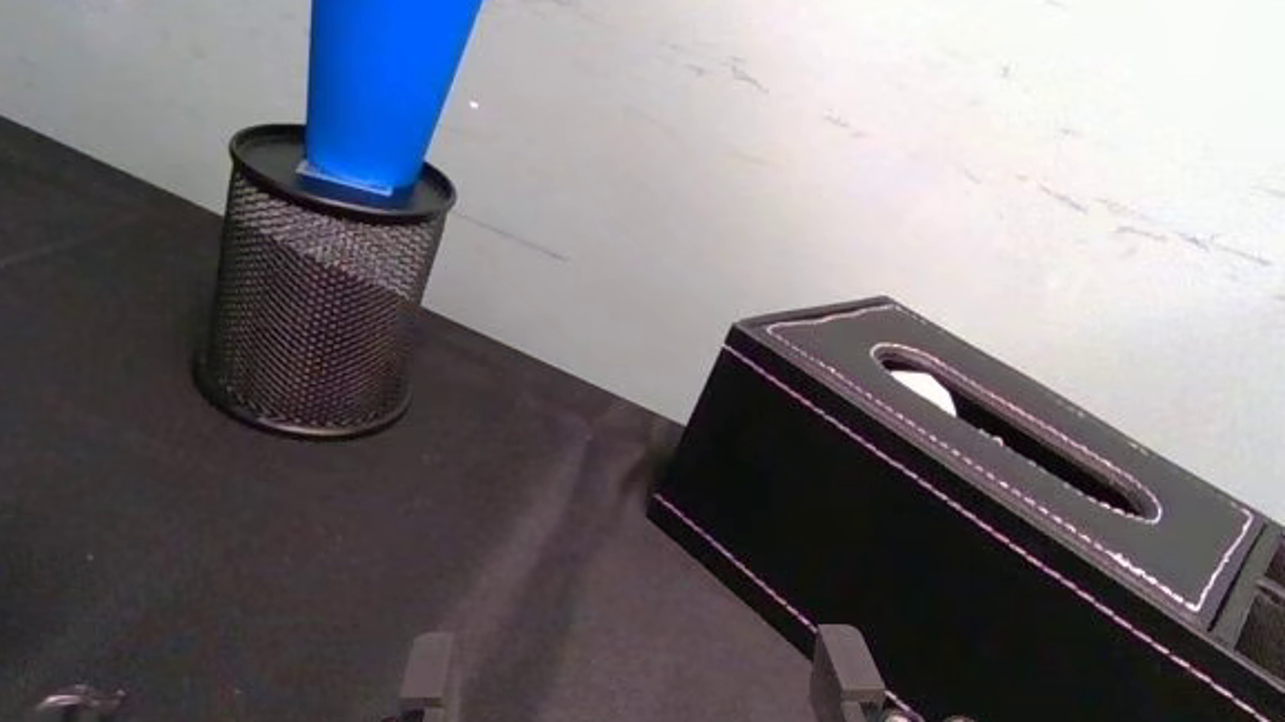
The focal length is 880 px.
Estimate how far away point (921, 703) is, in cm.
29.5
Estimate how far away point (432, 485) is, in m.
0.343
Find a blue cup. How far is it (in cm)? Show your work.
Pixel: (392, 3)
Edge pixels: (312, 43), (450, 86)
Span in pixels = sqrt((450 - 312)^2 + (86 - 43)^2) = 145 px
Real span: about 5.0 cm
Distance = focal length * real span / span in pixels = 880 * 5.0 / 145 = 30.3 cm
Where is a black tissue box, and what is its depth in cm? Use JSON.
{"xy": [1050, 585], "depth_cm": 26.0}
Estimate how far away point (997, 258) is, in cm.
60.3
